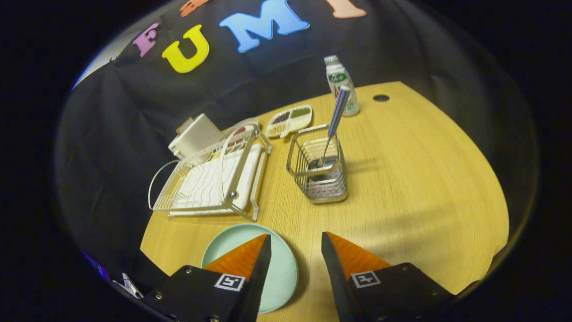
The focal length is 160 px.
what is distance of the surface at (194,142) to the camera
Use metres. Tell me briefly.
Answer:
Depth: 0.571 m.
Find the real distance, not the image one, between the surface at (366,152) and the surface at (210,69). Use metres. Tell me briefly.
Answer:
Close to 0.778 m.
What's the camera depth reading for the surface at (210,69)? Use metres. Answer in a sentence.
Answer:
That's 0.612 m.
